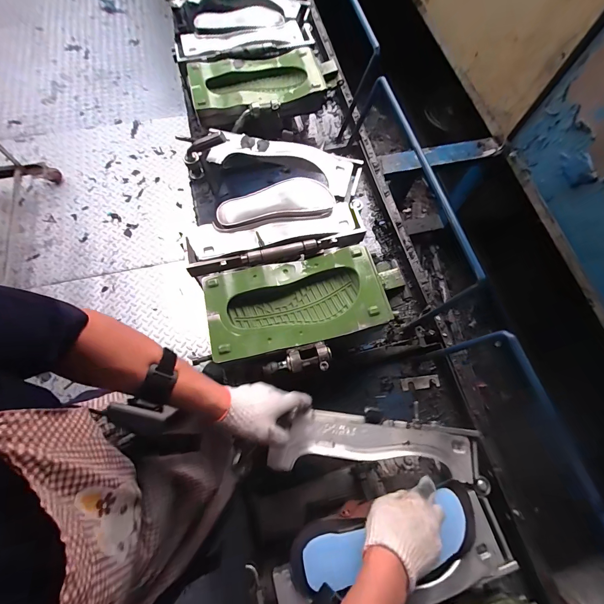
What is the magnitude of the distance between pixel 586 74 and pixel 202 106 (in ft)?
3.379

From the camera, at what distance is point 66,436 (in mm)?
285

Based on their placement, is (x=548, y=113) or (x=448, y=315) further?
(x=448, y=315)

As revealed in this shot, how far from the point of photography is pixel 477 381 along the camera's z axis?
145.8cm

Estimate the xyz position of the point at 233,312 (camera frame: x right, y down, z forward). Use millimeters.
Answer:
(-137, 22, 628)

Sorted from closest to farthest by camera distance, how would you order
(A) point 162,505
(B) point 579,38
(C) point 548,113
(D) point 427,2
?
(A) point 162,505, (B) point 579,38, (C) point 548,113, (D) point 427,2

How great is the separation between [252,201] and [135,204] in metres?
1.544

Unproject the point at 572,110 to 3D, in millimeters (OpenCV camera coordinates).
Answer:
(768, -543, 890)

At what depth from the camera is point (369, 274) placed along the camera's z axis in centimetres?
61.8

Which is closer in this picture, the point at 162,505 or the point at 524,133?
the point at 162,505

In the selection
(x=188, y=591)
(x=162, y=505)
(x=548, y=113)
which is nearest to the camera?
(x=162, y=505)

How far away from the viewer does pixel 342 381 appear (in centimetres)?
73.2

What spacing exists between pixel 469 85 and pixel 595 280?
87.3 cm

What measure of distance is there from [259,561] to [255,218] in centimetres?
66.1

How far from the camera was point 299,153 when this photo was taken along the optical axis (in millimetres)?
740

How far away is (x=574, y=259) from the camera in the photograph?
3.241 ft

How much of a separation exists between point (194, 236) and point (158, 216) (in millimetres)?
281

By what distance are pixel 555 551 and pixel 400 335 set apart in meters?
1.289

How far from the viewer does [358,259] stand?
0.632m

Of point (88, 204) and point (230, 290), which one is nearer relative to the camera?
point (230, 290)

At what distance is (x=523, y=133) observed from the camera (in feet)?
3.443

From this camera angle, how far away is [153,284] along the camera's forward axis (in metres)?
1.632

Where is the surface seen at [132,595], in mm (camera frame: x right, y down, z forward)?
(-211, 364, 388)
